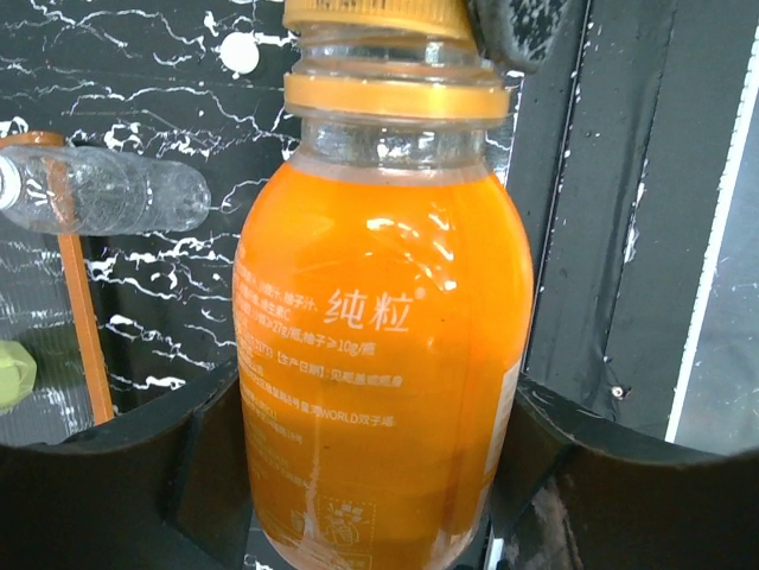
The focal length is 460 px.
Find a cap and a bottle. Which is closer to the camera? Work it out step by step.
Cap: at (444, 18), depth ≈ 6.4 cm
Bottle: at (88, 190), depth ≈ 29.7 cm
Depths: 6.4 < 29.7
Closer to the camera: cap
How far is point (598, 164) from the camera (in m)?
0.373
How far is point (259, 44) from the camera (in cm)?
41.8
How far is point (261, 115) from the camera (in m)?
0.425
